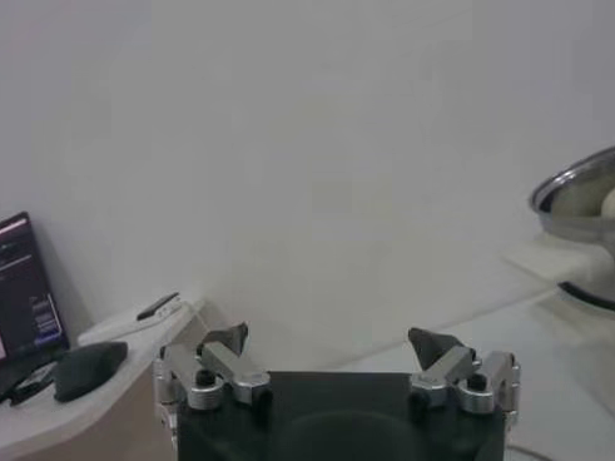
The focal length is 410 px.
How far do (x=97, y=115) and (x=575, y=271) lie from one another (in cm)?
69.4

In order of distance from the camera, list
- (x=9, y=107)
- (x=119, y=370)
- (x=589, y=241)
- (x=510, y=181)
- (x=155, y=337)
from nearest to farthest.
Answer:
(x=589, y=241), (x=119, y=370), (x=155, y=337), (x=510, y=181), (x=9, y=107)

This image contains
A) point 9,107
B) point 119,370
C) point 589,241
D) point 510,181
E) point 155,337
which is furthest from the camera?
point 9,107

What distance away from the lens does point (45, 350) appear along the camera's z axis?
0.713 metres

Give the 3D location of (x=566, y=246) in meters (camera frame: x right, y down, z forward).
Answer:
(0.201, 0.012, 0.313)

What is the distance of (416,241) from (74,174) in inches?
22.84

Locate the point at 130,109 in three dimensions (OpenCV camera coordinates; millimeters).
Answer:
(-285, -195, 666)

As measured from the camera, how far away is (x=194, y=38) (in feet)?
2.082

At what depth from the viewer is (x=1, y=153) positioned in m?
0.705

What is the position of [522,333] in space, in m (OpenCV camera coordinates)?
(0.300, 0.144, 0.565)

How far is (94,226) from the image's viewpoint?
711 millimetres

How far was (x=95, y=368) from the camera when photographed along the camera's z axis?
45.4cm

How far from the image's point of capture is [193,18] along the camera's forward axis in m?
0.629

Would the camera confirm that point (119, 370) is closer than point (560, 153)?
Yes

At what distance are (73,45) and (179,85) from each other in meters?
0.185

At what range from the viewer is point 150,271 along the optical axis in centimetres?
71.5

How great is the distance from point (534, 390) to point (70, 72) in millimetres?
803

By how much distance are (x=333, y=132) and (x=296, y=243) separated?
18.8 centimetres

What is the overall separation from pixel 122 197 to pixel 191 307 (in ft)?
0.724

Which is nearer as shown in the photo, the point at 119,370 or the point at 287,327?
the point at 119,370

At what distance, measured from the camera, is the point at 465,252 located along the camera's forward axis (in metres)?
0.652

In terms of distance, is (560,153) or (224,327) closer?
(560,153)

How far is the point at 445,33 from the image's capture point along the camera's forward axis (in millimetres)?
595
